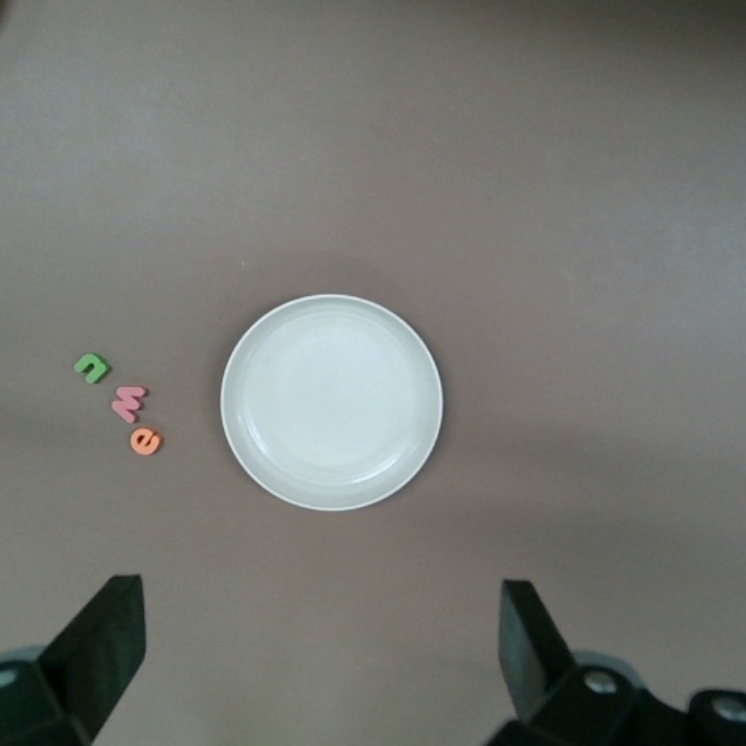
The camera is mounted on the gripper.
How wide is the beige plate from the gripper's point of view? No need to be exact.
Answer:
200 mm.
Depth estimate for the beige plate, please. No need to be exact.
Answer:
564 mm.
